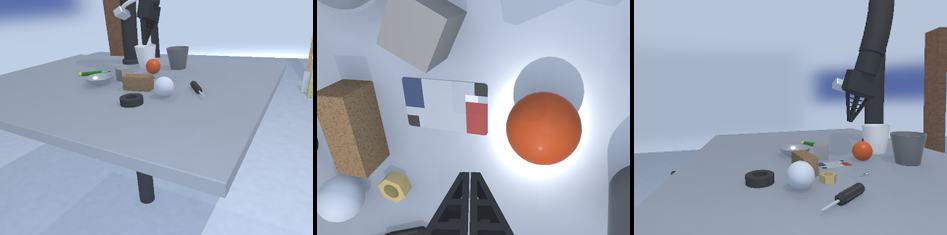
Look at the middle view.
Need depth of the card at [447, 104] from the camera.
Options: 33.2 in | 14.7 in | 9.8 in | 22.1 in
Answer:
9.8 in
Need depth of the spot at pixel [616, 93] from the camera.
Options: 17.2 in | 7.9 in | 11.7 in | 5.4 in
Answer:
7.9 in
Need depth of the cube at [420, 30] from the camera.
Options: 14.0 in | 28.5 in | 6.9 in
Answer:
6.9 in
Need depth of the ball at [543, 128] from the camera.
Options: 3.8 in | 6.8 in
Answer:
6.8 in
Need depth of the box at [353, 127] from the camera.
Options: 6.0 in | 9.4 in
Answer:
9.4 in
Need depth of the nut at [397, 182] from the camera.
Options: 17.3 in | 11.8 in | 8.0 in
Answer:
11.8 in
